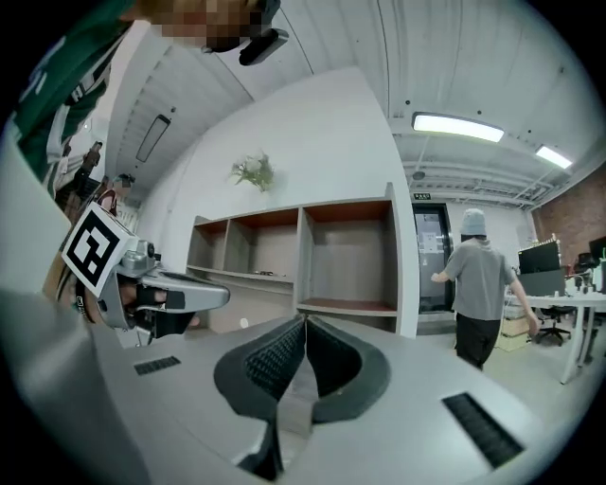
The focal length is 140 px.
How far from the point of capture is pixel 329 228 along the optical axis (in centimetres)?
50.8

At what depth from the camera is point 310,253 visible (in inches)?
18.26

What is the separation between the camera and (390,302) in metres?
0.336

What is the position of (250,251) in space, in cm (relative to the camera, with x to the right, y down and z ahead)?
(-24.4, 3.7, 61.7)

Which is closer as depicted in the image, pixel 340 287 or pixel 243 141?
pixel 340 287

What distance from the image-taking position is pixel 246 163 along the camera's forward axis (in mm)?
533

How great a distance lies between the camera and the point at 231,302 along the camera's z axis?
612mm

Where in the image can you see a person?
[479, 285]

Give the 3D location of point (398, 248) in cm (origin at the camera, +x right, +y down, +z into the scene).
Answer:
(21.9, 1.3, 30.3)

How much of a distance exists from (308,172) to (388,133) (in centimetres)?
42.0

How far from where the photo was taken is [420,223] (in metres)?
2.515

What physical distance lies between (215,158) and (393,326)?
4.958 ft

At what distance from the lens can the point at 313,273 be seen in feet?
1.594

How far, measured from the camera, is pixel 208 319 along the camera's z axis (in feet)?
2.135

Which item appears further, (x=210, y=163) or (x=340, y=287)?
(x=210, y=163)

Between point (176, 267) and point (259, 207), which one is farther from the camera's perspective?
point (176, 267)

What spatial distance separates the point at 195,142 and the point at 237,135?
4.108 ft

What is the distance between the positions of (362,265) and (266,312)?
40.7cm
